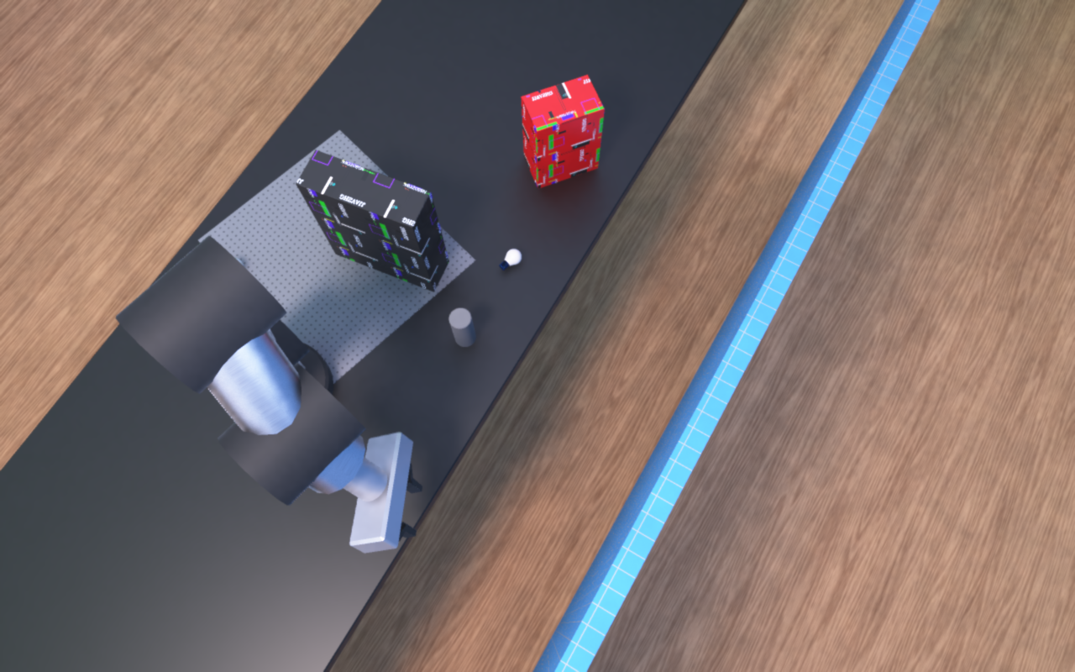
Operator: Of the box at (x=562, y=130) and point (x=194, y=198), which sits deeper in the scene?
Robot: Point (x=194, y=198)
Operator: If you stretched a string from the cylinder at (x=462, y=327) straight to the box at (x=562, y=130), how long would it be?
Robot: 0.32 metres
Operator: Distance, point (x=769, y=35) to the bulb at (x=511, y=259)?
Robot: 1.33 metres
Operator: How far is point (x=156, y=316) from where the picture was taken?
Robot: 0.70 metres
